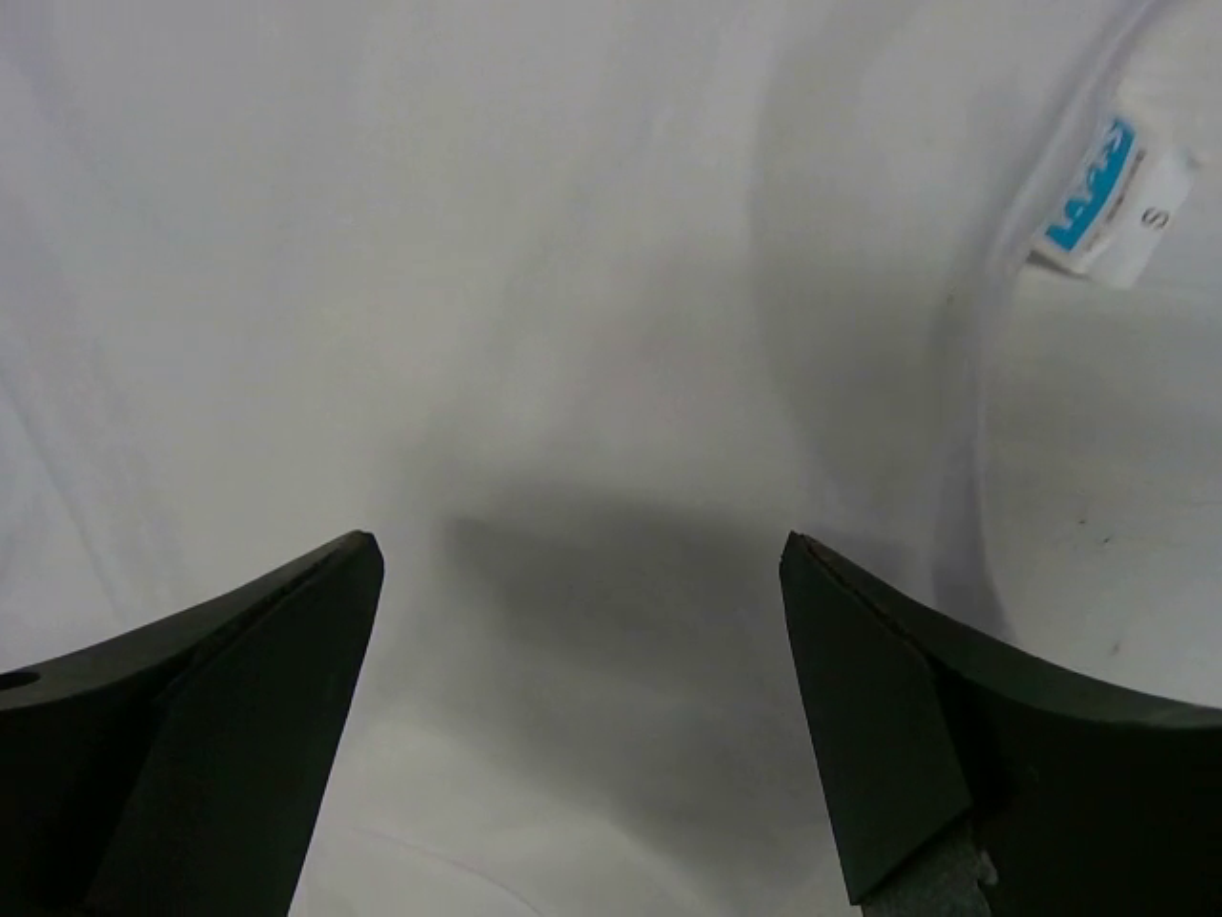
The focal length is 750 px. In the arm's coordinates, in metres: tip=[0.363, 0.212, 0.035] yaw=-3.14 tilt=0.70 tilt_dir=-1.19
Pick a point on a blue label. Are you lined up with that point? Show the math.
Blue label: at (1083, 205)
Where the gripper would land if lowered vertically: (617, 515)
Offset right in the picture ≈ 0.086 m
Offset up in the picture ≈ 0.067 m
Picture right, in the arm's axes = (cos(yaw), sin(yaw)) = (cos(-3.14), sin(-3.14)) = (-1.000, -0.002)
Picture up, in the arm's axes = (-sin(yaw), cos(yaw)) = (0.002, -1.000)
Move = offset right × picture right + offset up × picture up = 0.086 × (-1.000, -0.002) + 0.067 × (0.002, -1.000) = (-0.086, -0.067) m
Goal = tip + move = (0.363, 0.212) + (-0.086, -0.067) = (0.277, 0.145) m
Length of the move = √((-0.086)² + (-0.067)²) = 0.109 m
Lined up (within 0.02 m)? 0.109 ≥ 0.02, so no
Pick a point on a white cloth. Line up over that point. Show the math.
White cloth: at (554, 295)
Where the gripper would land if lowered vertically: (617, 515)
Offset right in the picture ≈ -0.014 m
Offset up in the picture ≈ 0.049 m
Picture right, in the arm's axes = (cos(yaw), sin(yaw)) = (cos(-3.14), sin(-3.14)) = (-1.000, -0.002)
Picture up, in the arm's axes = (-sin(yaw), cos(yaw)) = (0.002, -1.000)
Move = offset right × picture right + offset up × picture up = -0.014 × (-1.000, -0.002) + 0.049 × (0.002, -1.000) = (0.014, -0.049) m
Goal = tip + move = (0.363, 0.212) + (0.014, -0.049) = (0.377, 0.163) m
Length of the move = √(0.014² + (-0.049)²) = 0.051 m
Lined up before the move (within 0.02 m)? 0.051 ≥ 0.02, so no
